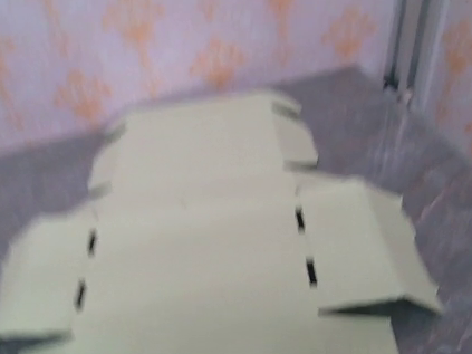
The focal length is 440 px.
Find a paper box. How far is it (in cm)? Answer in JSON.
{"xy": [200, 292], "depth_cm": 26.8}
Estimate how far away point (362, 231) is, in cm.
27.5
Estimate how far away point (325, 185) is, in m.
0.313
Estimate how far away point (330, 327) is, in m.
0.245
